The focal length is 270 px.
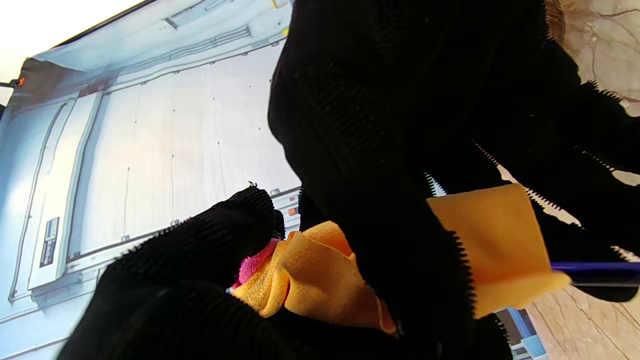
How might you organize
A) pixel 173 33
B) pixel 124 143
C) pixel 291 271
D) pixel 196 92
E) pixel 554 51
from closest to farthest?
pixel 291 271, pixel 554 51, pixel 124 143, pixel 196 92, pixel 173 33

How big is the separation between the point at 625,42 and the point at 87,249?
0.767 meters

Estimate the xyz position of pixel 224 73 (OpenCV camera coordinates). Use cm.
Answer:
(-24.0, -31.4, 74.2)

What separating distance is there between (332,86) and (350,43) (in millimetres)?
12

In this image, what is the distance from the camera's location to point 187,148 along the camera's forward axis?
2.034 ft

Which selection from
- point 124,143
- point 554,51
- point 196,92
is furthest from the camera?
point 196,92

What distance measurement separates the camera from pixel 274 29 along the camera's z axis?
804mm

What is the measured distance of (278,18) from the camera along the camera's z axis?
803 millimetres

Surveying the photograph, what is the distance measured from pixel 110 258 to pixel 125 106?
0.441m

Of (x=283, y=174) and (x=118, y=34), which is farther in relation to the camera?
(x=118, y=34)

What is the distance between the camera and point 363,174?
2.36 inches

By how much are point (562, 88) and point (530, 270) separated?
0.261ft

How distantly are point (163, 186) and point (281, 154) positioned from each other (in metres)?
0.259

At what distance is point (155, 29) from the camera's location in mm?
913

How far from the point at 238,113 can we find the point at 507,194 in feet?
2.110

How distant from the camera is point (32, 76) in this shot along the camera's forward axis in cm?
92.7

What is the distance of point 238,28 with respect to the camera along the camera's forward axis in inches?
33.11

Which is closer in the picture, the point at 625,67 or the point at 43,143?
the point at 625,67

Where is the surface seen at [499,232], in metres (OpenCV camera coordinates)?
(0.051, 0.012, 0.075)

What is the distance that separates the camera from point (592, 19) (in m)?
0.180

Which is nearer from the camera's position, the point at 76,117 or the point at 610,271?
the point at 610,271

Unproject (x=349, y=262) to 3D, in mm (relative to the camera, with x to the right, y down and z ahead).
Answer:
(10, 21, 79)

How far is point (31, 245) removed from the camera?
1.872 feet
